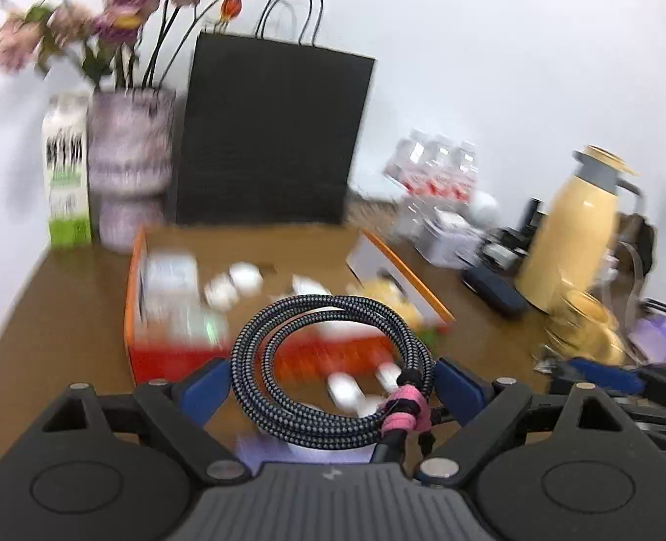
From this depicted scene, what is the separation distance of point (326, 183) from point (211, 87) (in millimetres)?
217

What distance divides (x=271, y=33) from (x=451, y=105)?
0.36 metres

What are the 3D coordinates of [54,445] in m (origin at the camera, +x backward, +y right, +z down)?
(-0.053, -0.058, 0.036)

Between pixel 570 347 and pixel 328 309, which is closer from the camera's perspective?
pixel 328 309

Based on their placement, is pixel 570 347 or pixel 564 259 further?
pixel 564 259

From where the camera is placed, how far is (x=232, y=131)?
0.46m

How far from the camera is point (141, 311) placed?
336mm

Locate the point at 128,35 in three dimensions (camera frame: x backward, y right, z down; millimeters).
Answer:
(-288, -221, -254)

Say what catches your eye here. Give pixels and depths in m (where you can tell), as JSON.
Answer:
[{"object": "black paper bag", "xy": [269, 141], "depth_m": 0.478}, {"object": "milk carton", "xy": [68, 180], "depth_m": 0.417}, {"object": "yellow mug", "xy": [587, 332], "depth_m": 0.440}, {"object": "flower vase", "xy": [129, 165], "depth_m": 0.416}, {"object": "coiled black-and-white braided cable", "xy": [298, 337]}, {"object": "yellow thermos", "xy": [572, 229], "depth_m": 0.513}]

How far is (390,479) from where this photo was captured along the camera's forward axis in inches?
2.21

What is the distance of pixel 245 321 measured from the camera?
1.336ft

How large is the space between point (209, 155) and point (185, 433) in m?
0.46

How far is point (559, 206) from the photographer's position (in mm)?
541

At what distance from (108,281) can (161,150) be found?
190 millimetres

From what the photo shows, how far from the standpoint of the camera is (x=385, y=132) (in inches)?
24.63

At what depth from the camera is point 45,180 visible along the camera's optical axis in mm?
397

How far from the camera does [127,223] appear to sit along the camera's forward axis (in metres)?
0.47

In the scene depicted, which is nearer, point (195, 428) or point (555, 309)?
point (195, 428)
